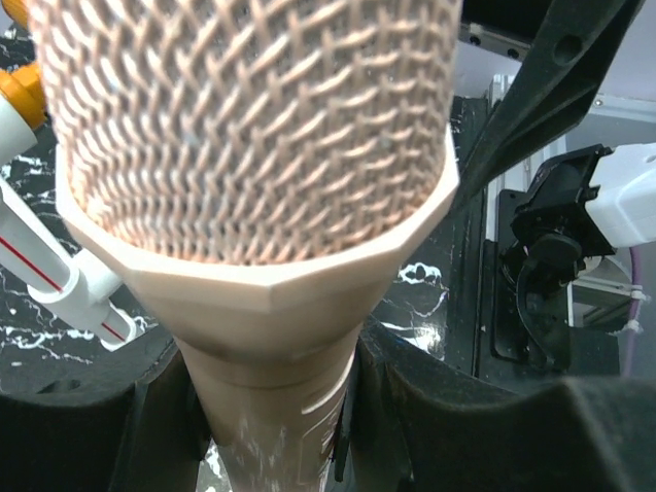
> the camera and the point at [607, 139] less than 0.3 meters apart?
No
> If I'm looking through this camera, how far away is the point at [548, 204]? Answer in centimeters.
Close to 37.3 centimeters.
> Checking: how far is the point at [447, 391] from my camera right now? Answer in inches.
Approximately 2.8 inches.
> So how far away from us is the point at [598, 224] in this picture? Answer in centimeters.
Roughly 35.3 centimeters from the viewpoint.
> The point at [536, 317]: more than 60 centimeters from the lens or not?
No
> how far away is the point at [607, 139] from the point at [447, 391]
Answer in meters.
They're about 0.628 meters apart.
